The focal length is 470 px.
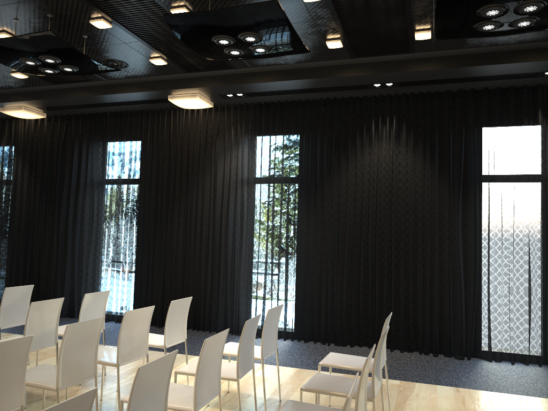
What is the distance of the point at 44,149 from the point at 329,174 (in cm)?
505

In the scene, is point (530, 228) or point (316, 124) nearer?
point (530, 228)

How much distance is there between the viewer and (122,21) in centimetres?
500

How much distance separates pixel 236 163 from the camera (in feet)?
23.8

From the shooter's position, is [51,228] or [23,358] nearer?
[23,358]

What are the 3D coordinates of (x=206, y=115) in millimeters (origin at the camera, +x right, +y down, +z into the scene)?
(-1040, -1396, 7348)

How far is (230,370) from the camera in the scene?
11.7 feet

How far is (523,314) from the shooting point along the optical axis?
230 inches

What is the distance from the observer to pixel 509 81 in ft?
19.6

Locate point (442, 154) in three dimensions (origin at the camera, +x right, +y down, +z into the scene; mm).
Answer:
(2241, -678, 6298)

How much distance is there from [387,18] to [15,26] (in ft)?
12.6

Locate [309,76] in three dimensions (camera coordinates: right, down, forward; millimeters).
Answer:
(451, -1663, 6106)

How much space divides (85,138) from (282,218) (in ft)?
12.5

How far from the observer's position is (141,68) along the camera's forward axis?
6.36 meters

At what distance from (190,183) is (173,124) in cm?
99

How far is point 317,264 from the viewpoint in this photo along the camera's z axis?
6598 millimetres

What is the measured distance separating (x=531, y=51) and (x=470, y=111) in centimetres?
104

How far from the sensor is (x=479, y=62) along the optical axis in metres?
5.47

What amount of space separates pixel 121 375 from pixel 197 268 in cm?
249

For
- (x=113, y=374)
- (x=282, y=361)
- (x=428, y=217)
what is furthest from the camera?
(x=428, y=217)

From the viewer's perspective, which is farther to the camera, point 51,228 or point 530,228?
point 51,228

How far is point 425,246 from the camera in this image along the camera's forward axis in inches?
247

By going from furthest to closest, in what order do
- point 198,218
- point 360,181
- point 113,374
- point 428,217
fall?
1. point 198,218
2. point 360,181
3. point 428,217
4. point 113,374
